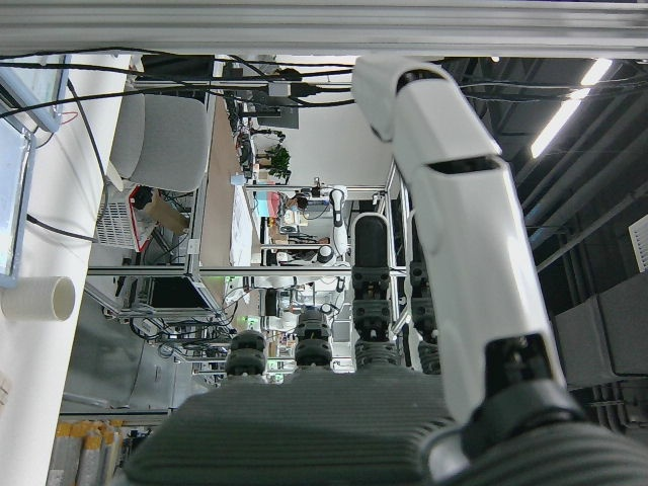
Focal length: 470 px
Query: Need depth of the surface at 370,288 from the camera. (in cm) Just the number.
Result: 20.8
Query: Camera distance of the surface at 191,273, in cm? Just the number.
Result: 217.2
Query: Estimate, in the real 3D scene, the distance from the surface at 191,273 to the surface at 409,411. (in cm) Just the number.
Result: 218.2
